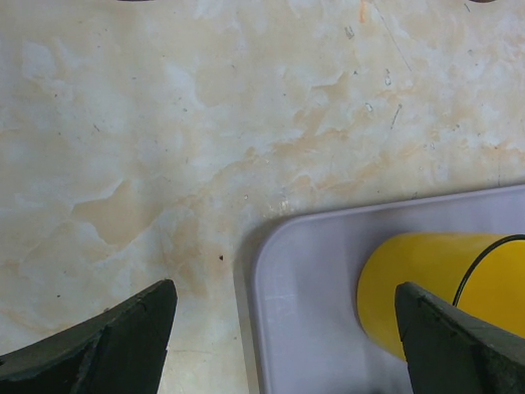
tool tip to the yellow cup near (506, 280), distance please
About 6.1 in

